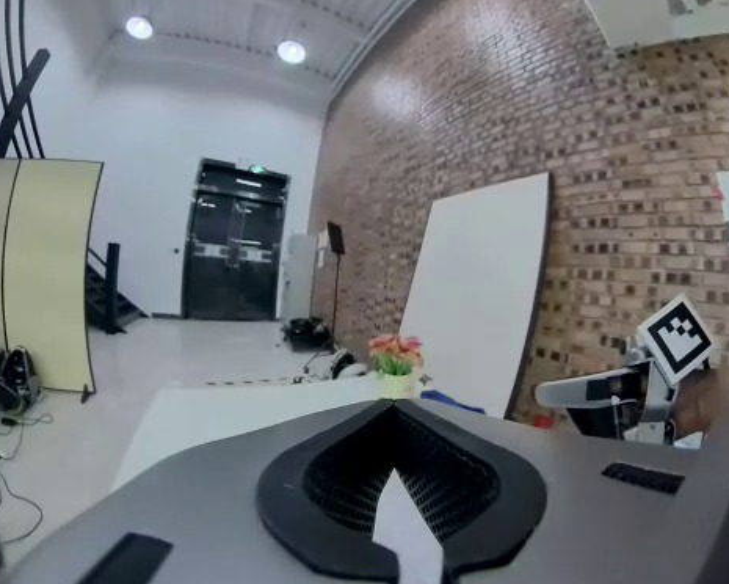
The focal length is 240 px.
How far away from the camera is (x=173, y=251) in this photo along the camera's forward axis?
4.011 metres

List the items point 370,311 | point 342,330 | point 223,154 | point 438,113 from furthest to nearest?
point 223,154, point 342,330, point 370,311, point 438,113

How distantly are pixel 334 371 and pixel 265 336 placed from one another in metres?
2.289

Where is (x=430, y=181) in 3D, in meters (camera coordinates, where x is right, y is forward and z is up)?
(0.541, 1.822, 0.933)

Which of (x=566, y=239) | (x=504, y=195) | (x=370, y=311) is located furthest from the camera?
(x=370, y=311)

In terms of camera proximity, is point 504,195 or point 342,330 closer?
point 504,195

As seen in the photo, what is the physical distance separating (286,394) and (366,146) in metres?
3.239

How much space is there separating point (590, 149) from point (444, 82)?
1.578m

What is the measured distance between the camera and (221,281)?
4.576 m

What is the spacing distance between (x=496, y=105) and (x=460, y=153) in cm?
43.6

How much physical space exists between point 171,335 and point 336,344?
2.645 m

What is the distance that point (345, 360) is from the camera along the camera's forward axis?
230.9 centimetres

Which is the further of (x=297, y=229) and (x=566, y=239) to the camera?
(x=297, y=229)

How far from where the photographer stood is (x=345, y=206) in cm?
336.6

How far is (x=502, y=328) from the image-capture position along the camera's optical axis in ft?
3.300

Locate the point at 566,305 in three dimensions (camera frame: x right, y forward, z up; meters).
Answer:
(0.981, 0.921, -0.074)

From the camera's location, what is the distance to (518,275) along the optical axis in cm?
99.7

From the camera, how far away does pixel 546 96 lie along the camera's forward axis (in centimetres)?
91.6

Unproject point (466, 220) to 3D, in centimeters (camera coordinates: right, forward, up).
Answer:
(63.9, 137.2, 45.3)

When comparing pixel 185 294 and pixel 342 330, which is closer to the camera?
pixel 342 330

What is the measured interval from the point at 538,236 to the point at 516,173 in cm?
50.4

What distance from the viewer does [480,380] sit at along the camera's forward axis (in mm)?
1024

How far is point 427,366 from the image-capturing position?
1.344 metres
